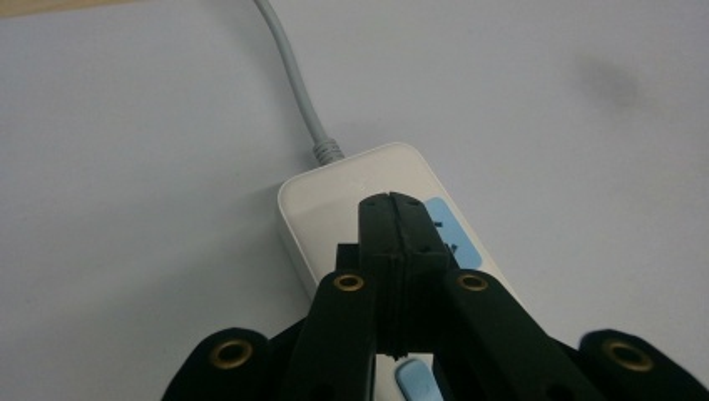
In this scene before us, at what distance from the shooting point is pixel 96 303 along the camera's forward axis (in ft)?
0.47

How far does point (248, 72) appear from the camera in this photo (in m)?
0.21

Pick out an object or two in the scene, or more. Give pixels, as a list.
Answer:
- cable (295,79)
- pale blue socket panel (448,229)

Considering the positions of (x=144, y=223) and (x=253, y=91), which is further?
(x=253, y=91)

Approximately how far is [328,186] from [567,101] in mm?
197

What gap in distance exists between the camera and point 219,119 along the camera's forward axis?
19.0 cm

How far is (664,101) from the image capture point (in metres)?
0.27

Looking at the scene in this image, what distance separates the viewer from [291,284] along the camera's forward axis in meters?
0.16

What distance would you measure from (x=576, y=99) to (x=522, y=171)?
0.09 metres

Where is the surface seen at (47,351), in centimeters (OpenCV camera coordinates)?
(-11.4, 5.6, 13.3)

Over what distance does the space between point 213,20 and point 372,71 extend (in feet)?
0.33

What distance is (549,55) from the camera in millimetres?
268

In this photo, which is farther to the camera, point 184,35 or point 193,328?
point 184,35

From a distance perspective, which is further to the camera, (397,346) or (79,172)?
(79,172)

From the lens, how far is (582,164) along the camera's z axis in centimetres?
22.6

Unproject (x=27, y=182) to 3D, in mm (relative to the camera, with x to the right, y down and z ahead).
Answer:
(-144, -8, 159)

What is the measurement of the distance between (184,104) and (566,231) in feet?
0.72

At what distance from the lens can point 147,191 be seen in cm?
16.6
